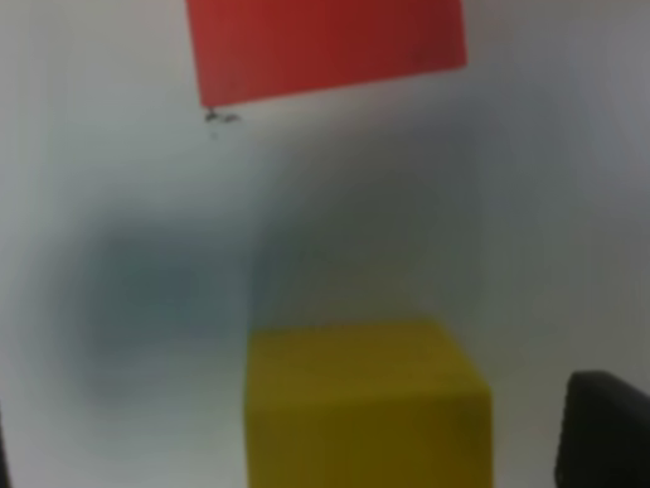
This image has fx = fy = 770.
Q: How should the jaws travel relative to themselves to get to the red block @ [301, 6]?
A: 0.6 centimeters to the right / 6.0 centimeters up / 1.7 centimeters forward
